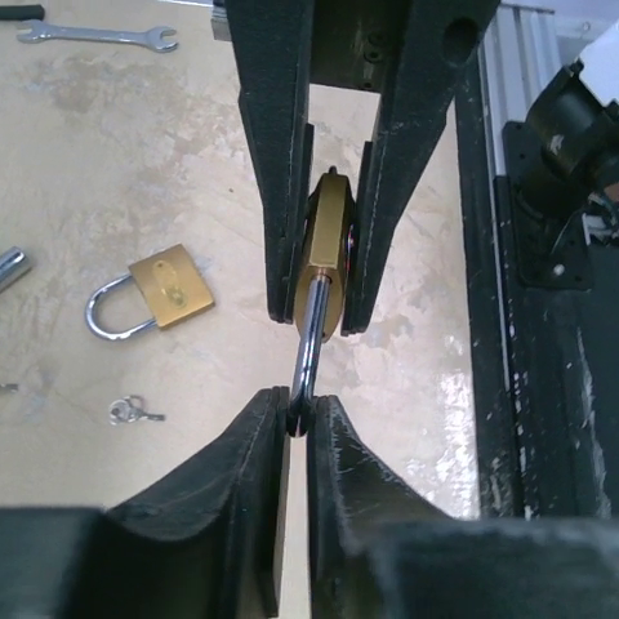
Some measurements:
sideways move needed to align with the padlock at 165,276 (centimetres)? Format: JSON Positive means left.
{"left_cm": 13.1}
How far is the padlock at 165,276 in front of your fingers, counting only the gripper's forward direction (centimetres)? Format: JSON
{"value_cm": 25.9}
